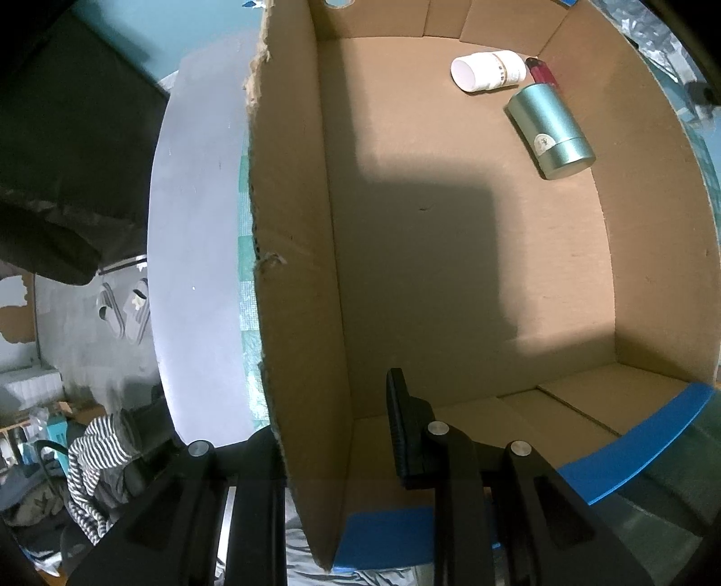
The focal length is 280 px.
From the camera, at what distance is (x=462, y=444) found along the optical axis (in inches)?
2.69

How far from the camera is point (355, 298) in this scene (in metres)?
0.16

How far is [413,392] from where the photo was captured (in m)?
0.16

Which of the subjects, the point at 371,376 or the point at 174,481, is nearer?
the point at 174,481

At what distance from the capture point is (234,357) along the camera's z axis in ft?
0.52

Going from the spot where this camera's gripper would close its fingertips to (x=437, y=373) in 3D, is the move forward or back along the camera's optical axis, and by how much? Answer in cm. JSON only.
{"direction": "forward", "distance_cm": 2.5}

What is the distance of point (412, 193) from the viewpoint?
0.505ft

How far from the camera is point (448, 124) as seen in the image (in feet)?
0.50

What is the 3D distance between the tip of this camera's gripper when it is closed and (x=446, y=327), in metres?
0.06

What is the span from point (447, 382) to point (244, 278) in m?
0.14

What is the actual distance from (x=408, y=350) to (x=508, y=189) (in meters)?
0.12

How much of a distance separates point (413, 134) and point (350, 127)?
0.04 meters

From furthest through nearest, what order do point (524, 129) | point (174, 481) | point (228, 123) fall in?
point (228, 123), point (524, 129), point (174, 481)

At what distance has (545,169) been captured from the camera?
0.14 metres

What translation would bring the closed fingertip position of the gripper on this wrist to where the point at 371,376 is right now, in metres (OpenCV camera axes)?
(0.008, 0.008, 0.025)

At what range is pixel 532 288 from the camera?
15.2cm

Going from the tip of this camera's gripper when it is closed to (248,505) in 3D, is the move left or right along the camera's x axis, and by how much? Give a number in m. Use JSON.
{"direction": "left", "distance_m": 0.024}

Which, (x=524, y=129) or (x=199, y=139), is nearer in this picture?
(x=524, y=129)

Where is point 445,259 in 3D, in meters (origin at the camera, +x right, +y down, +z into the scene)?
(0.051, -0.025, 0.154)

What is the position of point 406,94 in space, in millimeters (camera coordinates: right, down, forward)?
(34, -147, 152)

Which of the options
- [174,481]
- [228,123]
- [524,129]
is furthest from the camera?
[228,123]

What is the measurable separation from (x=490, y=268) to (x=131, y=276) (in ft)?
4.14

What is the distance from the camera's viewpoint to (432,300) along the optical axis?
0.15 metres

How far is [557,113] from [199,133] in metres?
0.25

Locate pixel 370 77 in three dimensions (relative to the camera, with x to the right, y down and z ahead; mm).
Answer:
(9, -166, 153)

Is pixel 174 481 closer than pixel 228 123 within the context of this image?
Yes

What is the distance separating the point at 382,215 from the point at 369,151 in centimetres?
4.5
